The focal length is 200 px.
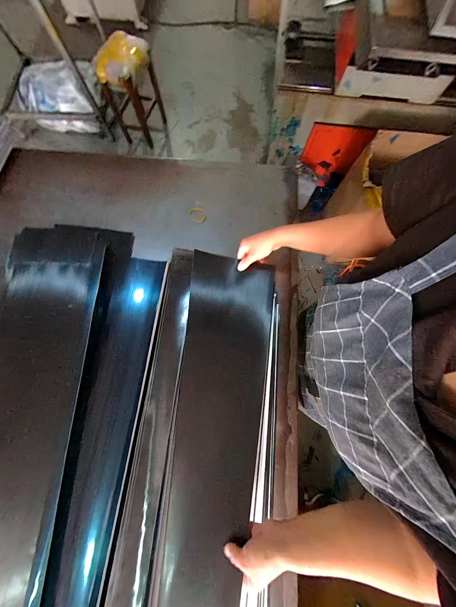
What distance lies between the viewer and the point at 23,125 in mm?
1491

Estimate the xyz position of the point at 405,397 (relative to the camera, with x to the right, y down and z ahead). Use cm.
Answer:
(15.8, 8.4, 17.7)

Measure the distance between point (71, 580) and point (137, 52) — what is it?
238.7 cm

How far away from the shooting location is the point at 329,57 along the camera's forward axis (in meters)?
1.27

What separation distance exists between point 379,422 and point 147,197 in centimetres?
68.3

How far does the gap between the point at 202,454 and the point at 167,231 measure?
23.45 inches

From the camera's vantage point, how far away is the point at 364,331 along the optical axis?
0.22 meters

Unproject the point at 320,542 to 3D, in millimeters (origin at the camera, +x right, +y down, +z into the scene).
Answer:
(139, 358, 298)

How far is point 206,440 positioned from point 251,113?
2098 mm

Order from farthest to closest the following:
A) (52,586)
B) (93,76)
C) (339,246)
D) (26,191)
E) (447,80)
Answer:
(93,76) > (447,80) > (26,191) > (52,586) > (339,246)

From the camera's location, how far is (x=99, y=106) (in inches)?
54.31

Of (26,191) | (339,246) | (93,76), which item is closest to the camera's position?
(339,246)

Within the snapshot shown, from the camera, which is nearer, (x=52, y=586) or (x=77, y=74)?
(x=52, y=586)

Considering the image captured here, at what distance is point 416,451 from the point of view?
16.5 centimetres

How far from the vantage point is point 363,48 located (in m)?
0.81

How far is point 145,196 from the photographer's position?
573mm

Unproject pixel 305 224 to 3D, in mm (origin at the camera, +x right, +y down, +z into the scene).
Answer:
(159, -164, 411)

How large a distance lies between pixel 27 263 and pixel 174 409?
585mm

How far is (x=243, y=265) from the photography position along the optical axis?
0.49m

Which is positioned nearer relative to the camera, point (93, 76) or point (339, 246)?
point (339, 246)

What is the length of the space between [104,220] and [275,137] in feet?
3.99

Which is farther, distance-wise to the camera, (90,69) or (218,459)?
(90,69)

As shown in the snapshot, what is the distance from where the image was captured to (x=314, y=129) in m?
1.15
